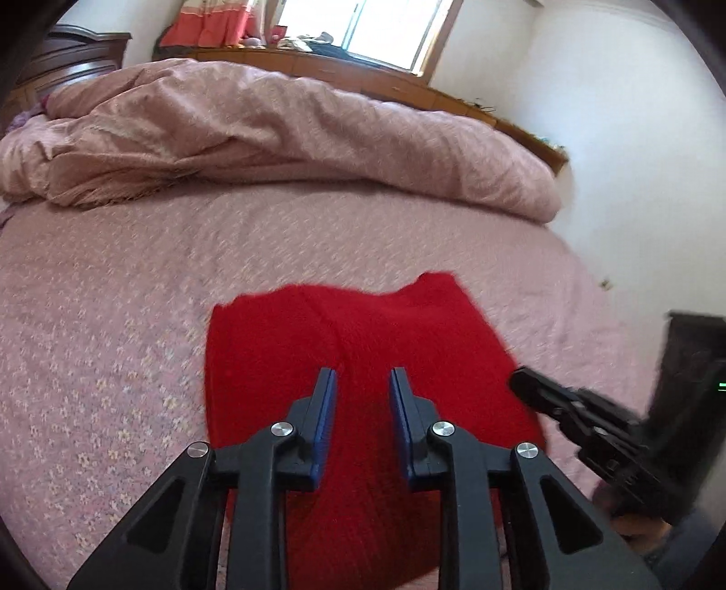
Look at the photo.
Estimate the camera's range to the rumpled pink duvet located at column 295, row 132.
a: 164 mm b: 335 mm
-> b
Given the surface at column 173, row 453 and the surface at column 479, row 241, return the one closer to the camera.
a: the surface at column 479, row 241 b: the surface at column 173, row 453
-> b
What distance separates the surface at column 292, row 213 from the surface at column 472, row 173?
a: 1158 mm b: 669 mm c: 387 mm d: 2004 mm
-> c
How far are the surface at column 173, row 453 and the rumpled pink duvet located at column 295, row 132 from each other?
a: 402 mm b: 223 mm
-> a
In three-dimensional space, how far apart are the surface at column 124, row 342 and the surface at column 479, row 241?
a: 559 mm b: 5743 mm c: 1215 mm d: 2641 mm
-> a
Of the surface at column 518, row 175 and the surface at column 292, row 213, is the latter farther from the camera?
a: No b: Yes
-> a
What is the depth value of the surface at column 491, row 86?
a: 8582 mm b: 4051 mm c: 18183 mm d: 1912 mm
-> d
